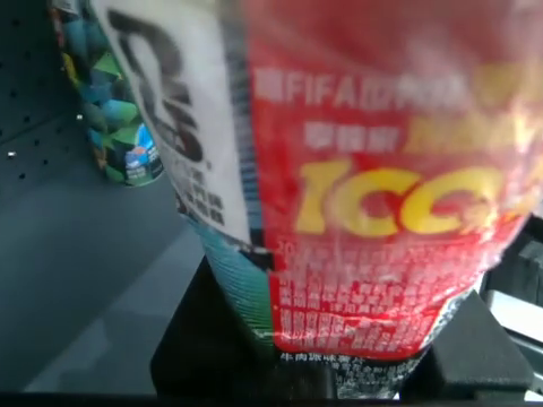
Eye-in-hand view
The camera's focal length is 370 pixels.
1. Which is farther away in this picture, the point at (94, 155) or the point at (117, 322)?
point at (94, 155)
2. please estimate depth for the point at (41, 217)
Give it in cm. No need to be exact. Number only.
34
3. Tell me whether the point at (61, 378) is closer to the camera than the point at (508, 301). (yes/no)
yes
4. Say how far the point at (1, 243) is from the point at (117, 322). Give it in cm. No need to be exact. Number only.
12
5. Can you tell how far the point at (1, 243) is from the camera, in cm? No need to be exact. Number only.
31
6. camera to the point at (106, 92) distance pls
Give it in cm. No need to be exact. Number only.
31
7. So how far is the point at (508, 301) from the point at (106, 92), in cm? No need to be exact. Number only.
50
